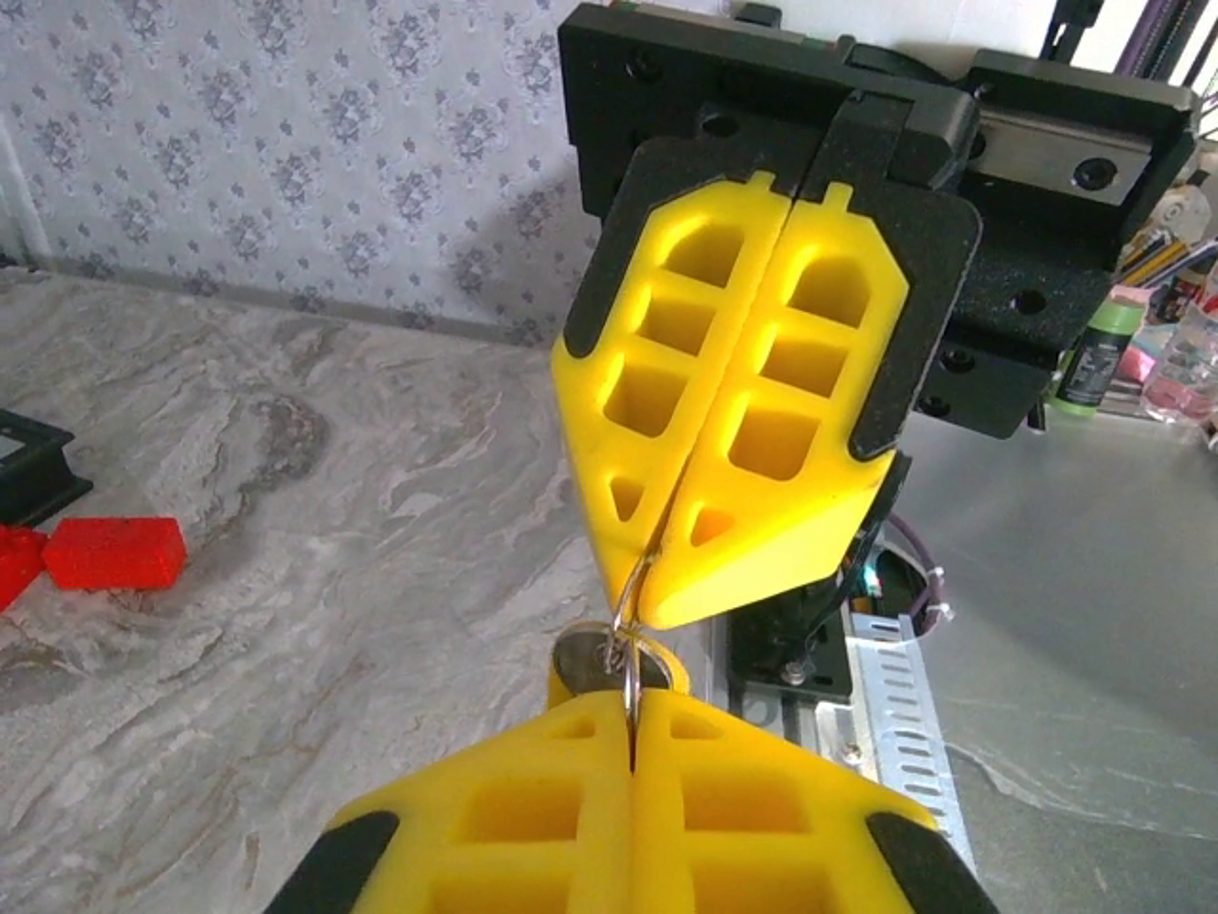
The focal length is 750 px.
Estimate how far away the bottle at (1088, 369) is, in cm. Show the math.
Actual size ≈ 11.2 cm
Edge pixels: (1067, 412), (1124, 298)
Apparent size = √((1124 - 1067)² + (412 - 298)²) = 127 px
Depth = focal length × actual size / apparent size = 750 × 11.2 / 127 = 66.1 cm
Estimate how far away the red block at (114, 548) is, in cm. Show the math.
Actual size ≈ 3.8 cm
Edge pixels: (114, 518), (114, 587)
Apparent size = 587 - 518 = 69 px
Depth = focal length × actual size / apparent size = 750 × 3.8 / 69 = 41.3 cm
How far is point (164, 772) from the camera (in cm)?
34.1
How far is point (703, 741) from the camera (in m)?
0.076
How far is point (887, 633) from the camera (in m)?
0.465
